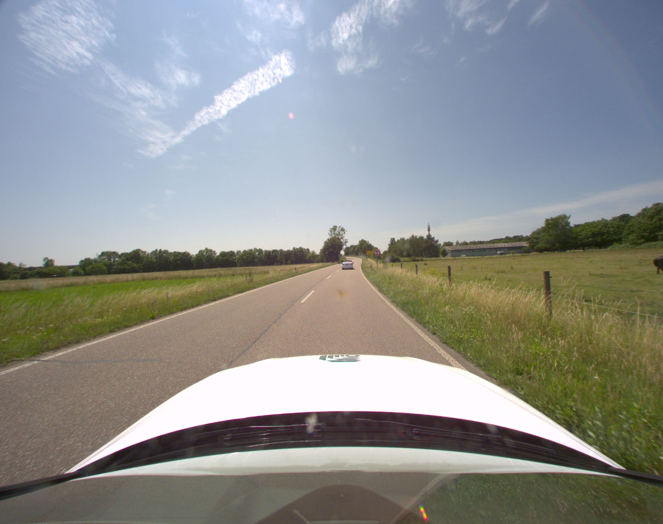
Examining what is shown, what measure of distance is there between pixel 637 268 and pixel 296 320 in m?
31.2

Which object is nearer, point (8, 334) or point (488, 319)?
point (488, 319)

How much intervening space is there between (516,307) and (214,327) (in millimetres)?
6991

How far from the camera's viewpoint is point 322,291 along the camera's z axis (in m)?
12.3

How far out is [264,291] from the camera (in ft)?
42.1

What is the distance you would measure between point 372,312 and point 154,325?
5.69 meters

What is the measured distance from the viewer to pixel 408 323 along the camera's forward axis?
611 centimetres

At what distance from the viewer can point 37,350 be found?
14.1 ft

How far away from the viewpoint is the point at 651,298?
998 centimetres

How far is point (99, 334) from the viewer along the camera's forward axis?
17.4 ft

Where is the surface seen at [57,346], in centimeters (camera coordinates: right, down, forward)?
(-512, 155, 456)

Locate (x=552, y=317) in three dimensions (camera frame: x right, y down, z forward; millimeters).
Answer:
(4331, 1127, 4969)

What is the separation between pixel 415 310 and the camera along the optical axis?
6535 millimetres

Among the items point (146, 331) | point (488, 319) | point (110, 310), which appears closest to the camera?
point (488, 319)

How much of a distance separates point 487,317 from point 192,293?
39.9 feet

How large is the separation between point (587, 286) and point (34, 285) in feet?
204

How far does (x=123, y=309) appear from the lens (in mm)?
7518

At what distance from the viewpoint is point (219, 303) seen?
30.3 feet

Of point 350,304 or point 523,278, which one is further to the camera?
point 523,278

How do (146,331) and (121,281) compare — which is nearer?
(146,331)

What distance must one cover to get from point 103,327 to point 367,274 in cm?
1819

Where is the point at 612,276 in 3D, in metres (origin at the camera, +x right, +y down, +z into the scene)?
(19.23, 1.14, 17.26)

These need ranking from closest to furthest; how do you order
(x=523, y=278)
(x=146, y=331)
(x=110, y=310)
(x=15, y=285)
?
1. (x=146, y=331)
2. (x=110, y=310)
3. (x=523, y=278)
4. (x=15, y=285)
